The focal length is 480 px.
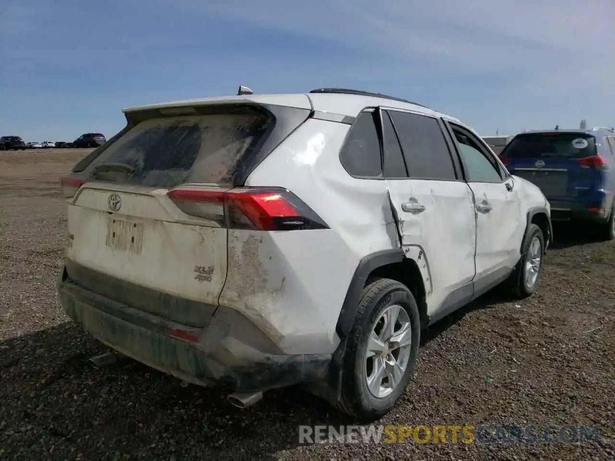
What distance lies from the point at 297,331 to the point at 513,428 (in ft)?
4.89

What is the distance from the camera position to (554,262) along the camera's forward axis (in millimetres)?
6484

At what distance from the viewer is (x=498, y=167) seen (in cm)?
448

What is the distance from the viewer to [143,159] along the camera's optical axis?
2.65 meters

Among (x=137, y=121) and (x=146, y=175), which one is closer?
(x=146, y=175)

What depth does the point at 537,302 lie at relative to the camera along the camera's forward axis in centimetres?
487

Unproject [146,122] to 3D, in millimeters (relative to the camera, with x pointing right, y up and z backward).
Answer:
(-981, 659, -2932)

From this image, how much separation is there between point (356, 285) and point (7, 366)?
8.58 feet

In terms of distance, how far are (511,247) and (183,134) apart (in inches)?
125

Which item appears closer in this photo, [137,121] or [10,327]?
[137,121]

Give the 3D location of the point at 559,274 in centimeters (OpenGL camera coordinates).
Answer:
(308, -54, -588)

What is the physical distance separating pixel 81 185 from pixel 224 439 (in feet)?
5.49

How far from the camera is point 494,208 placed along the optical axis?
13.3 ft

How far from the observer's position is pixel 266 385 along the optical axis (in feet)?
7.23

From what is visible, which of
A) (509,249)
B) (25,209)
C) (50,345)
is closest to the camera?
(50,345)

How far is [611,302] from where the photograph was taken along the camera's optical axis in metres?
4.82

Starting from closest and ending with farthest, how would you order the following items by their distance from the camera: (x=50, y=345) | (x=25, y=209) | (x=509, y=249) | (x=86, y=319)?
(x=86, y=319) → (x=50, y=345) → (x=509, y=249) → (x=25, y=209)

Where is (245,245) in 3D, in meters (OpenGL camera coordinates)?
(-0.27, -0.06, -2.10)

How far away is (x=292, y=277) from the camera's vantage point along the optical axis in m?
2.16

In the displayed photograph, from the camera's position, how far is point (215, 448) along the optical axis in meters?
2.53

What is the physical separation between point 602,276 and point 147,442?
543 cm

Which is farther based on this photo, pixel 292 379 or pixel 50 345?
pixel 50 345

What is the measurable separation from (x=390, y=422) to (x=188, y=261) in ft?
5.05
